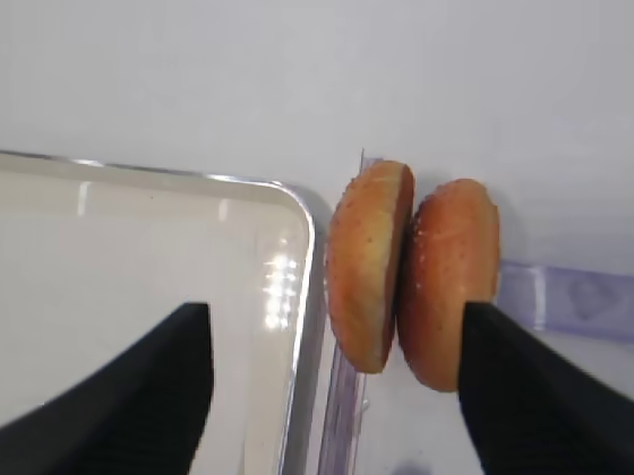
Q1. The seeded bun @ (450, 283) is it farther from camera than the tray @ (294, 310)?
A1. nope

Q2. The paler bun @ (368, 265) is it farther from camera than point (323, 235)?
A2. nope

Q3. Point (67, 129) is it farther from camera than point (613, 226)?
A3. yep

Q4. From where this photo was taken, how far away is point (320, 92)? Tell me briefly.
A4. 31.7 cm.

